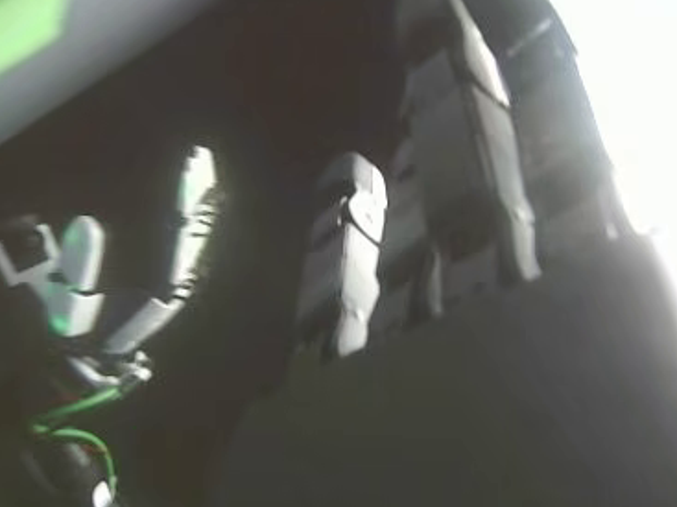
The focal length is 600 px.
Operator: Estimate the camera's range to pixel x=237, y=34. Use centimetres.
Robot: 86.1 centimetres
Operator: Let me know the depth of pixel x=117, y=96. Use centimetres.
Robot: 90.8 centimetres
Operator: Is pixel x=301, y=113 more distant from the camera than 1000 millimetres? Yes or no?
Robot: No
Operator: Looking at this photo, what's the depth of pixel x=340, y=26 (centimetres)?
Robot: 82.2 centimetres
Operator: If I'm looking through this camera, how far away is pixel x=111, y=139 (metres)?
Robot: 0.916 metres
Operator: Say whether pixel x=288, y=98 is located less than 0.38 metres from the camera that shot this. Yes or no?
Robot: No
